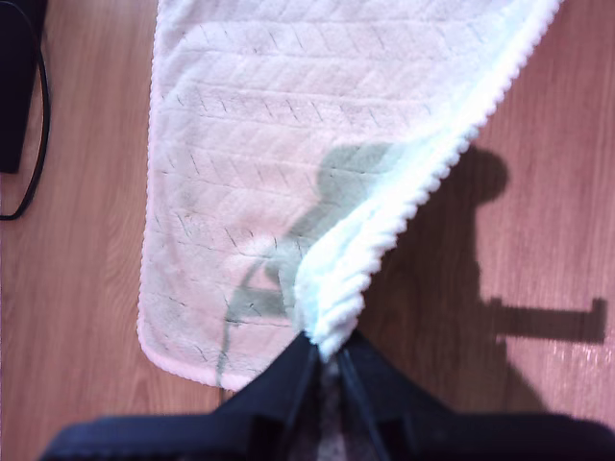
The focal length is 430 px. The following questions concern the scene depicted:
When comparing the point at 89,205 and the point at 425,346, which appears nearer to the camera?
the point at 425,346

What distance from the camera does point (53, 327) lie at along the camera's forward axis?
13.36 inches

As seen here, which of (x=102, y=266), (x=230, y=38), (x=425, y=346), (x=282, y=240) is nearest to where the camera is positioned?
(x=425, y=346)

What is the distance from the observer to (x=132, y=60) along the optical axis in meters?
0.323

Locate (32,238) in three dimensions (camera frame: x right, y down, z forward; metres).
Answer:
(-0.230, 0.002, 0.356)

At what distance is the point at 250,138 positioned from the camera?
273 mm

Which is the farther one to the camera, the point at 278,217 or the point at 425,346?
the point at 278,217

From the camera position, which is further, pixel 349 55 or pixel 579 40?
pixel 349 55

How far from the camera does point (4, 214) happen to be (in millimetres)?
374

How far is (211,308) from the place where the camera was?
0.906ft

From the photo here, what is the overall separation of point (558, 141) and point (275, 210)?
151 mm

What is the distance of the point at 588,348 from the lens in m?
0.195

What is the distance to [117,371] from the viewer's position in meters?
0.309

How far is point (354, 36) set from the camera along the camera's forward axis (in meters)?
0.249

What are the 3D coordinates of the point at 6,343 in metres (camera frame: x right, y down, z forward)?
(-0.256, 0.089, 0.361)

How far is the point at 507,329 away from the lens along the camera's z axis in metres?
0.209

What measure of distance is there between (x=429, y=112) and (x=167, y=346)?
21.9 cm

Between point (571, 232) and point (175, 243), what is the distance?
23.1 cm

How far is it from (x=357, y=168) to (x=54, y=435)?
306 millimetres

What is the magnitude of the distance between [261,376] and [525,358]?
0.159m

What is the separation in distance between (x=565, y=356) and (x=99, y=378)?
298 mm

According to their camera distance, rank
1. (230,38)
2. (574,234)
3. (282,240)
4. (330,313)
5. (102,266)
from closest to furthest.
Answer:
1. (330,313)
2. (574,234)
3. (282,240)
4. (230,38)
5. (102,266)

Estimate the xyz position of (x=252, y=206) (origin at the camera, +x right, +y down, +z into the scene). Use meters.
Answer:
(-0.038, -0.018, 0.266)
